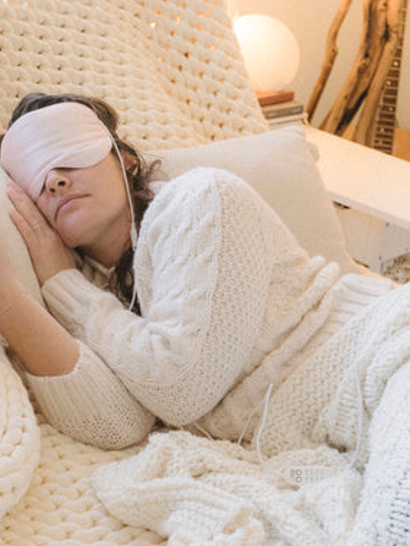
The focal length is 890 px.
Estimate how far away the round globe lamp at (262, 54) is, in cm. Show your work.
Edges: (256, 13), (281, 91)
Actual size ~ 18.7 cm
Apparent size = sqrt((281 - 256)**2 + (91 - 13)**2) = 82 px
Depth = focal length * actual size / apparent size = 890 * 18.7 / 82 = 203.0 cm
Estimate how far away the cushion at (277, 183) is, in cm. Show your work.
Edges: (149, 156), (352, 259)
Actual size ~ 35.3 cm
Apparent size = sqrt((352 - 149)**2 + (259 - 156)**2) = 228 px
Depth = focal length * actual size / apparent size = 890 * 35.3 / 228 = 137.8 cm
